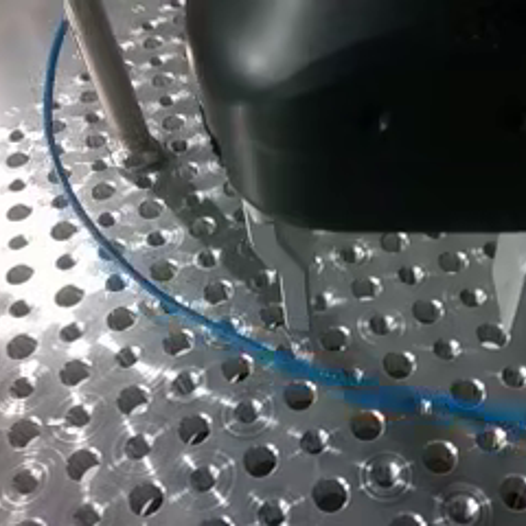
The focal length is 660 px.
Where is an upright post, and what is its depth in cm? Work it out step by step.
Pixel: (106, 75)
Opposite edges: (94, 88), (129, 74)
Span in pixels = √((129 - 94)² + (88 - 74)²) = 38 px
True span ≈ 1.2 cm
Distance from the camera = focal length · true span / span in pixels = 660 · 1.2 / 38 = 20.8 cm
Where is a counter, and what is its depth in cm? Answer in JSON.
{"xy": [20, 461], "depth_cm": 17.1}
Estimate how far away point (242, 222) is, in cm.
21.9
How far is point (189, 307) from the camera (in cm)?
19.9
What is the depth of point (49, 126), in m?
0.253
